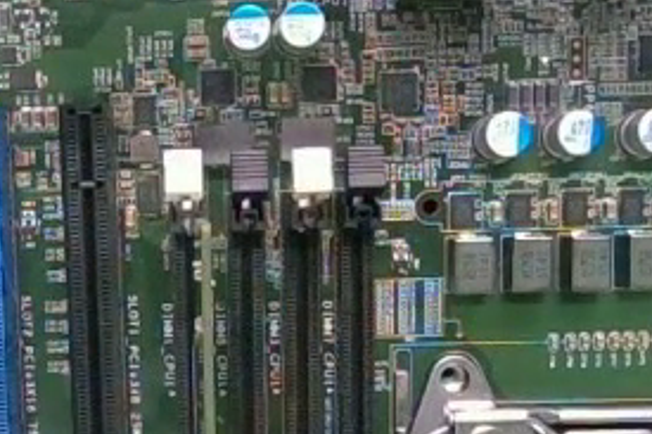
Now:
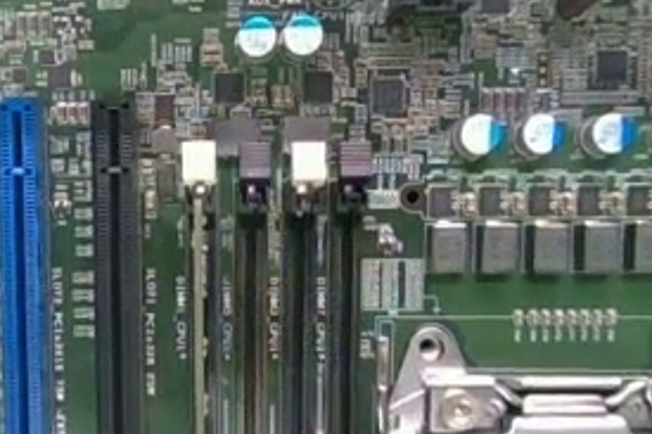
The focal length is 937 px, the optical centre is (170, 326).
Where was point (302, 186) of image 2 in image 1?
[304, 198]
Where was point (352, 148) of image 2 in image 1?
[360, 153]
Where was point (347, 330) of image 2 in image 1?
[358, 361]
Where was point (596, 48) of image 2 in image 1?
[638, 32]
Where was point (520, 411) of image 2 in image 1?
out of view
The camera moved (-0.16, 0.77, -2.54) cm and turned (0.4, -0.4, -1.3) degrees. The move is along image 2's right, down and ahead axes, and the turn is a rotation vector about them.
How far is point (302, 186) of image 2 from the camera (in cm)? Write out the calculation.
Same point in image 1: (304, 198)
Lens distortion: small
Corrected for the turn = (304, 198) rotated by (-0.4, 0.4, 1.3) degrees = (313, 208)
Parallax in y = 208 - 186 = 22 px
Pixels from centre = 208 - 326 = -118 px
Depth = (focal length × move down - pixels from centre × move ahead) / parallax = (937 × 0.77 - (-118) × (-2.54)) / 22 = (721.49 - 299.72) / 22 = 421.77 / 22 = 19.2 cm
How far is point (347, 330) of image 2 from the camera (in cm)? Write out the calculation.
Same point in image 1: (358, 361)
Lens distortion: small
Corrected for the turn = (358, 361) rotated by (-0.4, 0.4, 1.3) degrees = (364, 372)
Parallax in y = 372 - 330 = 42 px
Pixels from centre = 372 - 326 = 46 px
Depth = (focal length × move down - pixels from centre × move ahead) / parallax = (937 × 0.77 - 46 × (-2.54)) / 42 = (721.49 - (-116.84)) / 42 = 838.33 / 42 = 20.0 cm
